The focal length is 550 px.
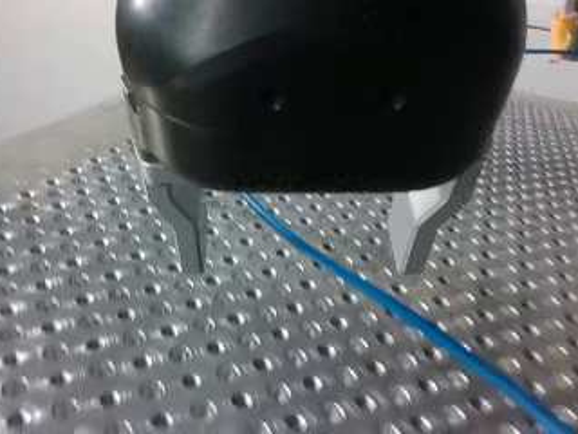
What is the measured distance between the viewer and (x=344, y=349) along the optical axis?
0.726 feet

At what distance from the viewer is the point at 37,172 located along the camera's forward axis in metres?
0.316

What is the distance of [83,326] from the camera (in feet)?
0.691

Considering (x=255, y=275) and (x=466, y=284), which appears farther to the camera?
(x=466, y=284)

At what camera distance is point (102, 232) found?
270 mm

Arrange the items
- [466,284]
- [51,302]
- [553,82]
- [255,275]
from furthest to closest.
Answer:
[553,82]
[466,284]
[255,275]
[51,302]

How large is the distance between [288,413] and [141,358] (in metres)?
0.058

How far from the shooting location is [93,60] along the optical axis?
1.383m

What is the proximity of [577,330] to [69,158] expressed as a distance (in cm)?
29.5

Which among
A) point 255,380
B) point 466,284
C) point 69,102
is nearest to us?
point 255,380

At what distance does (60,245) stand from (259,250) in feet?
0.314

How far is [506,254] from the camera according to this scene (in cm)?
31.5

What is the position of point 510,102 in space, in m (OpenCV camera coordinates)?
(0.244, -0.126, 0.626)

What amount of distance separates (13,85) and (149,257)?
4.814 ft

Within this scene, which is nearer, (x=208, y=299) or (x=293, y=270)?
(x=208, y=299)

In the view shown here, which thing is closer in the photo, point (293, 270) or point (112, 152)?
point (293, 270)

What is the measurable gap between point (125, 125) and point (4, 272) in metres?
0.192

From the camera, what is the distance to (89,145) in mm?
360

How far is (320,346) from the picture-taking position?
22.2cm

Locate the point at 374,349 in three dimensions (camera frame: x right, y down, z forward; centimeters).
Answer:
(3.5, 5.4, 22.4)

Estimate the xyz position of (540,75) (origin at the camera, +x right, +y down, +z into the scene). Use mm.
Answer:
(473, -266, 1073)

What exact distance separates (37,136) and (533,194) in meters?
0.344

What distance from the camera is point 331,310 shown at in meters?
0.243
